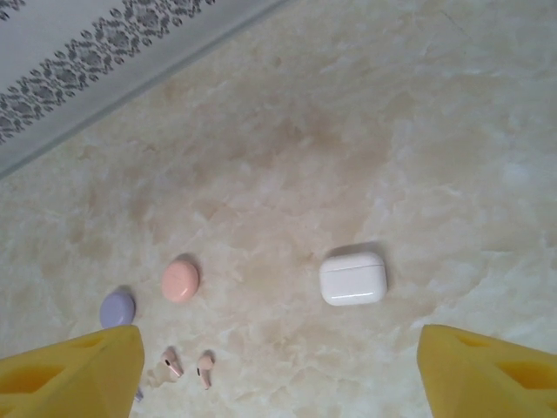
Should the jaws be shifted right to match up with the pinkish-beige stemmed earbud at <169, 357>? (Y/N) N
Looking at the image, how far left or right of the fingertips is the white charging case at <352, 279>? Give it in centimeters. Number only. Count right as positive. 6.5
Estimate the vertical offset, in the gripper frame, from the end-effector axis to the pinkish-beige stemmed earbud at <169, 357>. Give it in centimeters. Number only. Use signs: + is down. 23.9
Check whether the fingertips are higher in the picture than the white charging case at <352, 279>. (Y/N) N
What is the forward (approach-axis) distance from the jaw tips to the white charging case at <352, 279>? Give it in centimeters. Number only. 17.6
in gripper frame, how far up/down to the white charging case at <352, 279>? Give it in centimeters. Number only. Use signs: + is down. 11.0
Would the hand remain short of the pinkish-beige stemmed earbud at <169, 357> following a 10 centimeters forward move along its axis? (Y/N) Y
